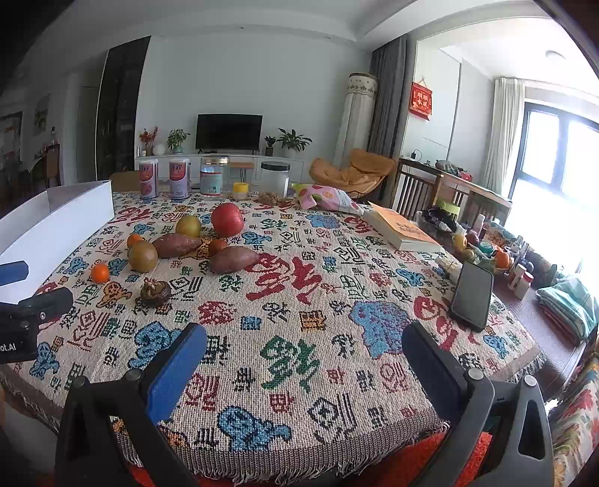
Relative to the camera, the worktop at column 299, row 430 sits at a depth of 15cm.
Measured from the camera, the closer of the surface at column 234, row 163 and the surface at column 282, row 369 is the surface at column 282, row 369.
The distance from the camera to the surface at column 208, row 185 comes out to 59cm.
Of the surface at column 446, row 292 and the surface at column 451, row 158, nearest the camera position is the surface at column 446, row 292.
